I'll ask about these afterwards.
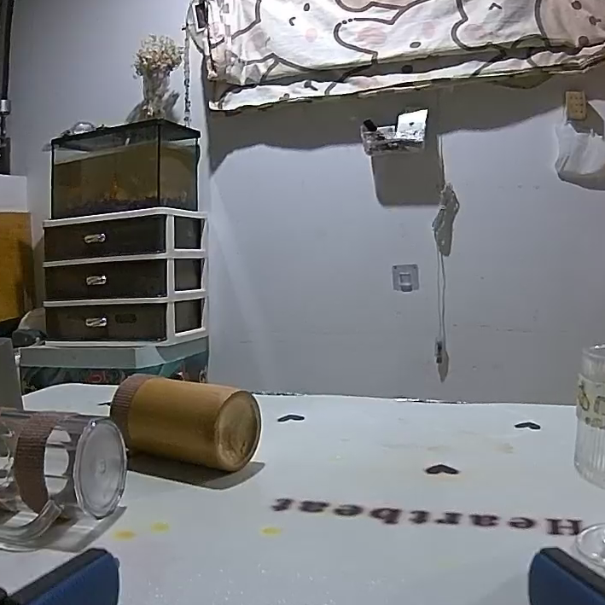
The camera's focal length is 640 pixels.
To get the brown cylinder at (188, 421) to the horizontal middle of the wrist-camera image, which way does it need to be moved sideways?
Right
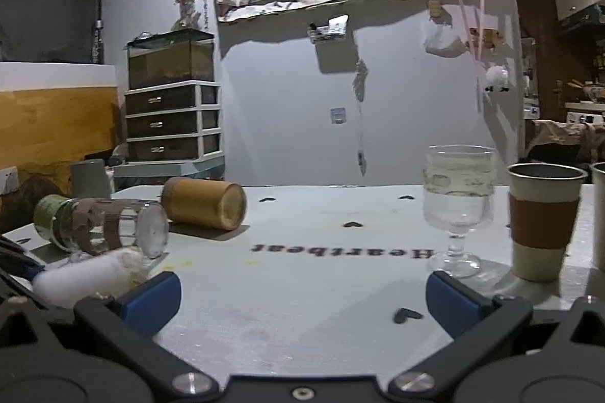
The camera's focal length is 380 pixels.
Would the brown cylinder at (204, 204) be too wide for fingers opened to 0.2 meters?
No
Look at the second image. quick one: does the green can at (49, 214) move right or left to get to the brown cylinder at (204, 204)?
Right
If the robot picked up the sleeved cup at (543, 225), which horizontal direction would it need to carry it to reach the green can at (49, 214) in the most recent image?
Left
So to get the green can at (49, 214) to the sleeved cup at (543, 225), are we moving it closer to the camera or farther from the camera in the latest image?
Closer
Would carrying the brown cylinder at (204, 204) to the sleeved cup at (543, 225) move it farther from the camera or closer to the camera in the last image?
Closer
